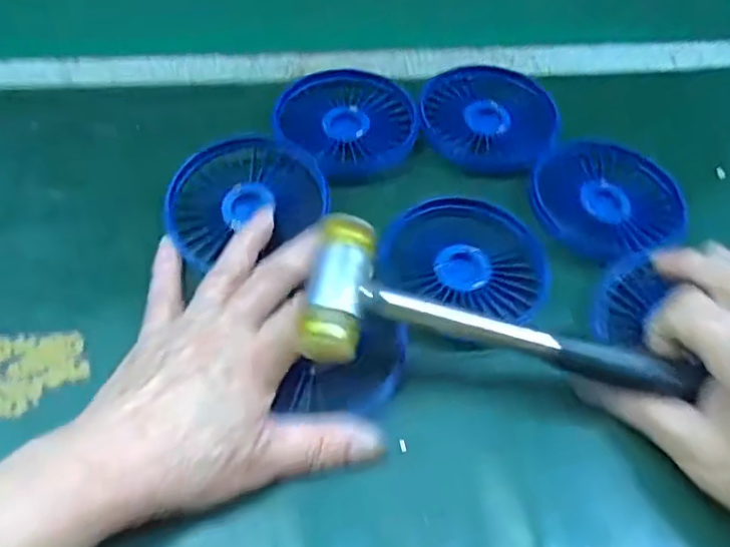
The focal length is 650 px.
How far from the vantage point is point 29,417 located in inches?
11.93

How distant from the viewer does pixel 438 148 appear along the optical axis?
1.292 ft

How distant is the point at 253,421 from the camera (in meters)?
0.27

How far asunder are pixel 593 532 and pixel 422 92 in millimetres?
269

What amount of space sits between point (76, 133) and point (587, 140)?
31.1cm

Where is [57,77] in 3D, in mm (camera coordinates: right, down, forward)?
(-200, -127, 423)

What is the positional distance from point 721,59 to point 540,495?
0.35 m

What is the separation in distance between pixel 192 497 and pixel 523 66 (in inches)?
13.96

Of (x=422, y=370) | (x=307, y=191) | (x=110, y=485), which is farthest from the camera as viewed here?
(x=307, y=191)

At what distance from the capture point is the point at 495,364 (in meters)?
0.32

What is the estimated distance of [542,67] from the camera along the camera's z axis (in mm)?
457

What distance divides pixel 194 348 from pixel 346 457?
0.269 feet

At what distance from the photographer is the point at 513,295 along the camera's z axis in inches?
13.43

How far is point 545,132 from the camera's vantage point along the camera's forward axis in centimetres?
40.1

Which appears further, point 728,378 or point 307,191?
point 307,191

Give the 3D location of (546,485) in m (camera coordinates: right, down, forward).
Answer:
(0.083, 0.096, 0.296)

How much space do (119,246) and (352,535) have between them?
193mm

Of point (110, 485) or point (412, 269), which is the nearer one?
point (110, 485)

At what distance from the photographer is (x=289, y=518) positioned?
0.28 m

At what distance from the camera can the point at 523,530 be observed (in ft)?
0.94

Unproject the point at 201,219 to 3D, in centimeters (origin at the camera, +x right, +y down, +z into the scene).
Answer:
(-9.0, -2.9, 35.6)

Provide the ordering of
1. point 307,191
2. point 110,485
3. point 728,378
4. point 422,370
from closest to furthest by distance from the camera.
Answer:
point 110,485 → point 728,378 → point 422,370 → point 307,191

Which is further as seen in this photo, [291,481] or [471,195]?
[471,195]
